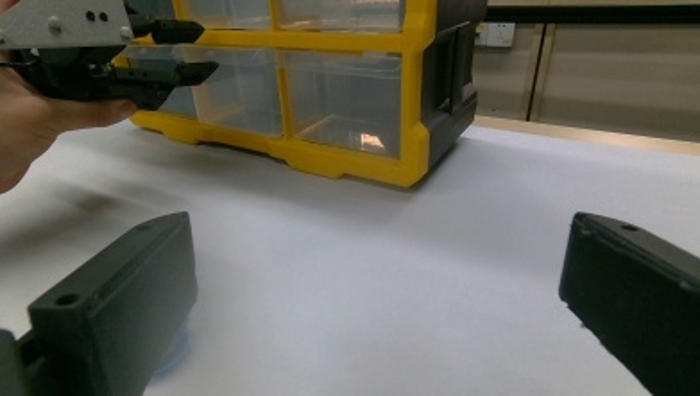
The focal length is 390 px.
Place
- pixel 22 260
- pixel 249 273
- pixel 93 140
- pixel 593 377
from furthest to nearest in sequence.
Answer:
pixel 93 140, pixel 22 260, pixel 249 273, pixel 593 377

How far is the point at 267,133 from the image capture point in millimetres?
379

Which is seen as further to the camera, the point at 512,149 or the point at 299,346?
the point at 512,149

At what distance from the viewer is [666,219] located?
267 mm

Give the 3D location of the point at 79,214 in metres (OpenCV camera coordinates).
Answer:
(-0.222, 0.013, 0.312)

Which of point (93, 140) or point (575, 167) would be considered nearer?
point (575, 167)

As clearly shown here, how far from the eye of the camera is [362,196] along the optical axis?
31.5cm

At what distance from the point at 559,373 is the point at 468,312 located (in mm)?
48

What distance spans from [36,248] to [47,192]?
0.327ft

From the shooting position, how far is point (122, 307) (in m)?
0.065

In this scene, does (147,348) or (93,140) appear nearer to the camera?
(147,348)

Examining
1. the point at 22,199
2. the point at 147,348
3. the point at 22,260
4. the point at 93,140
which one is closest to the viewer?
the point at 147,348

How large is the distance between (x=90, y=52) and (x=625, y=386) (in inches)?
13.06

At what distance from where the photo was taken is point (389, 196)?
313mm

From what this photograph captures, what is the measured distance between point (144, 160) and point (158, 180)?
61 mm

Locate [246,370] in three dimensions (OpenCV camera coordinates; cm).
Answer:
(-4.9, 8.1, 18.1)

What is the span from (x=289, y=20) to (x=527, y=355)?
0.941 ft

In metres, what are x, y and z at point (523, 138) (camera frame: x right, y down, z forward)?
(0.176, -0.060, 0.398)

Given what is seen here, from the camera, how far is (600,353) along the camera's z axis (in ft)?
0.589

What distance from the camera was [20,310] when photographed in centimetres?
22.1

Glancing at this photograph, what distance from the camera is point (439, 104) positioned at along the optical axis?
0.322 meters

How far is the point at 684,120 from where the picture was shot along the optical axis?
4.170ft

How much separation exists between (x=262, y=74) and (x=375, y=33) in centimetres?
12.4
